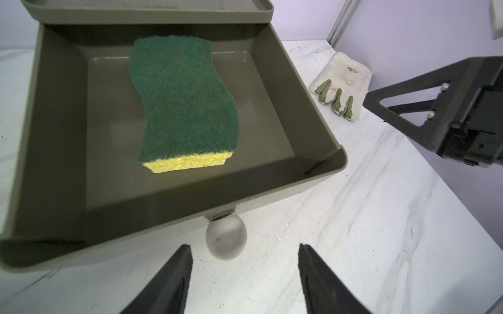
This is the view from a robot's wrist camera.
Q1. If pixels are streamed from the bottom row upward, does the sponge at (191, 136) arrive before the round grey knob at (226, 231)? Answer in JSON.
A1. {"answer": "no"}

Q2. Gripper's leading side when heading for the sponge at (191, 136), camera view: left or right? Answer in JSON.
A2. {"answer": "left"}

